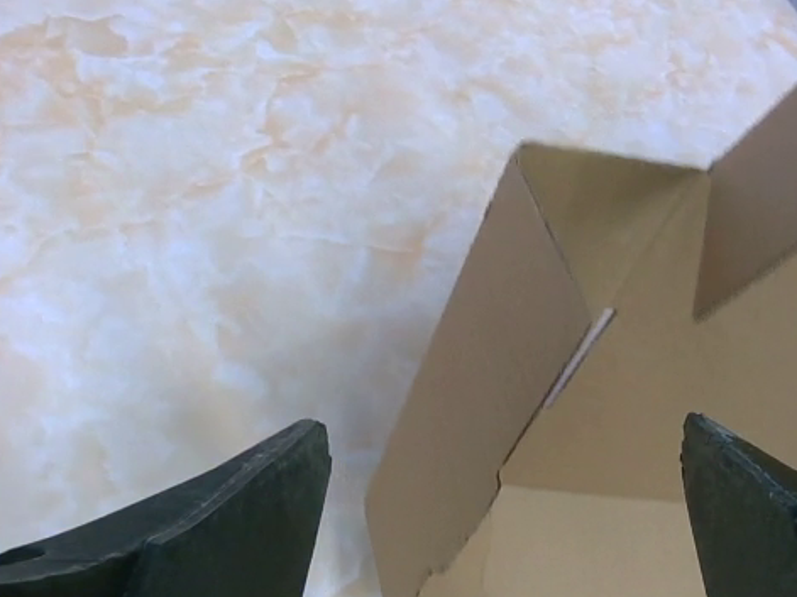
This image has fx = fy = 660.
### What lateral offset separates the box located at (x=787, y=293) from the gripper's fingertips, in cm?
10.4 centimetres to the right

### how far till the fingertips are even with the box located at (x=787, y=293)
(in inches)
3.6 inches

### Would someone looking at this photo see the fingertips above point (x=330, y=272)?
no

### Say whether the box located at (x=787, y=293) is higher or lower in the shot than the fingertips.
higher

